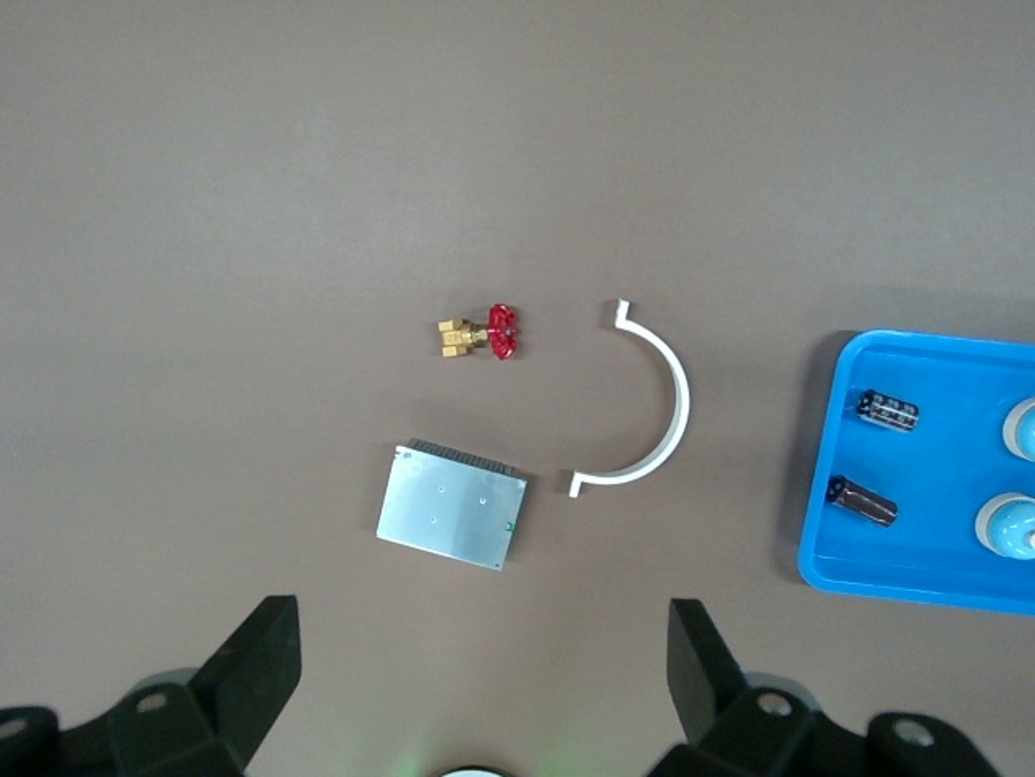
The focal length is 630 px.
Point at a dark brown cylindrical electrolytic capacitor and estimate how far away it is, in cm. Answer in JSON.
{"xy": [846, 494], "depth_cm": 60.8}
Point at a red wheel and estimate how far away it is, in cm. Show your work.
Location: (502, 327)
Edges: (502, 305), (502, 358)
Size in the image = 358 - 305 = 53 px
True size ≈ 4.9 cm
Distance = focal length × true size / size in the image = 630 × 4.9 / 53 = 58.2 cm
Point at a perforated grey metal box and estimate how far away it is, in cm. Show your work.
Location: (450, 501)
Edges: (389, 486), (517, 521)
Size in the image = √((517 - 389)² + (521 - 486)²) = 133 px
True size ≈ 13.0 cm
Distance = focal length × true size / size in the image = 630 × 13.0 / 133 = 61.6 cm
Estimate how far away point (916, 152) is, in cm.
57.2
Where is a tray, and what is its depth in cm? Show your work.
Location: (943, 468)
Edges: (914, 600), (943, 336)
Size in the image = √((943 - 914)² + (600 - 336)²) = 266 px
True size ≈ 26.5 cm
Distance = focal length × true size / size in the image = 630 × 26.5 / 266 = 62.8 cm
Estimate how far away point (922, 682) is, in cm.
66.8
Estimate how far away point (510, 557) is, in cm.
66.2
